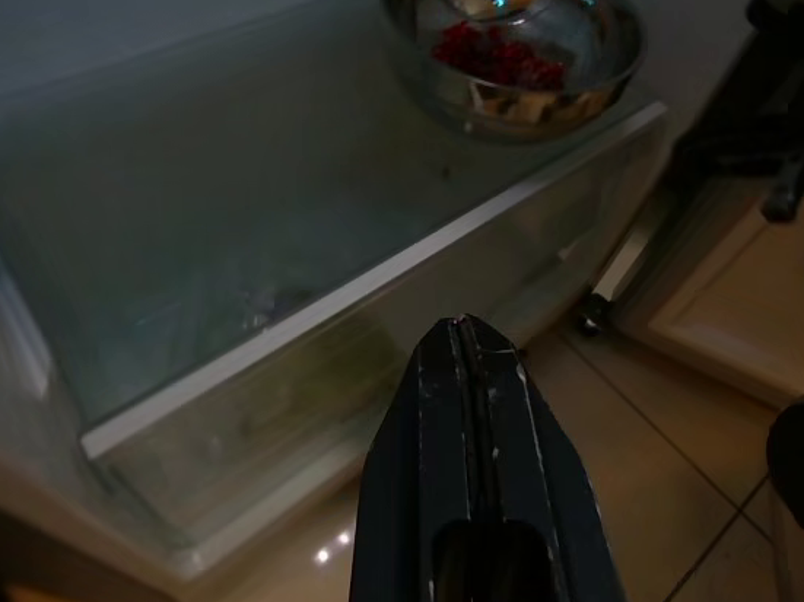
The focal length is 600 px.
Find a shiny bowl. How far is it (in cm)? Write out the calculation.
Pixel: (552, 5)
Edge pixels: (387, 42), (642, 42)
Span in the image = 642 − 387 = 255 px
True span ≈ 16.4 cm
Distance from the camera = focal length × true span / span in the image = 600 × 16.4 / 255 = 38.6 cm
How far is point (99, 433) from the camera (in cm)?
26.8
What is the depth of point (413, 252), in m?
0.35
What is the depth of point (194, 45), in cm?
47.1
